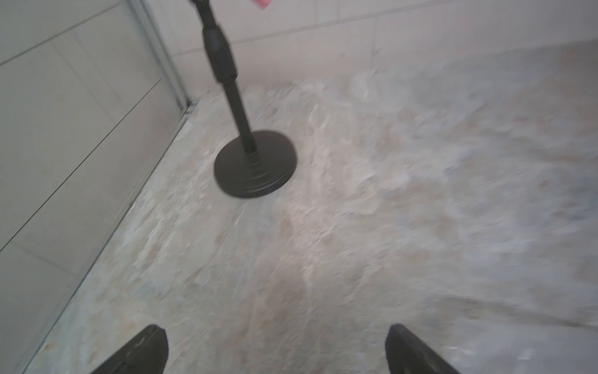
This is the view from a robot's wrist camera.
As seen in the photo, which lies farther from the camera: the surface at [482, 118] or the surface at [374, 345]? surface at [482, 118]
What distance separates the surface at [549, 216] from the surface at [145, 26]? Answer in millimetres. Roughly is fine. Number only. 581
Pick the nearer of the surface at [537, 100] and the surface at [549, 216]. surface at [549, 216]
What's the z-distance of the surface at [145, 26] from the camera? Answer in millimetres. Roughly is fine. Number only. 393
